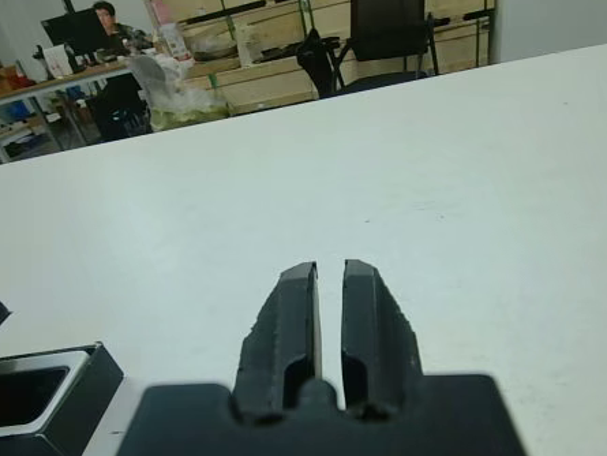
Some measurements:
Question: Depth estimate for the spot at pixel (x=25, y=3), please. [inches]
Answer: It's roughly 156.1 in from the lens.

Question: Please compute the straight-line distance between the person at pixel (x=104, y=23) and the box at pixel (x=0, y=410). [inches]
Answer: I get 157.6 in.

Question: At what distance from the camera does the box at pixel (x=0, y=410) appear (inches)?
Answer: About 6.4 in from the camera.

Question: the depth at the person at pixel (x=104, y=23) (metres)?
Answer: The camera is 3.520 m from the person at pixel (x=104, y=23).

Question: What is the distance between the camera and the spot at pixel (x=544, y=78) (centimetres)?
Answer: Maybe 47.9 cm.

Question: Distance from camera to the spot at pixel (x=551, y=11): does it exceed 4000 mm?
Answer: no

